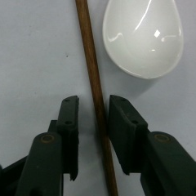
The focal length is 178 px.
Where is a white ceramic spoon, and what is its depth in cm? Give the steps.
Pixel: (144, 34)
Endpoints: (103, 39), (183, 39)
Apparent span = 183 - 103 = 80 px
Physical span: about 4.2 cm
Depth = focal length * physical span / apparent span = 178 * 4.2 / 80 = 9.3 cm
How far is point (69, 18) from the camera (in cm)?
10.4
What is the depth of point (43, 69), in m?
0.11
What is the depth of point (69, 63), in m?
0.11
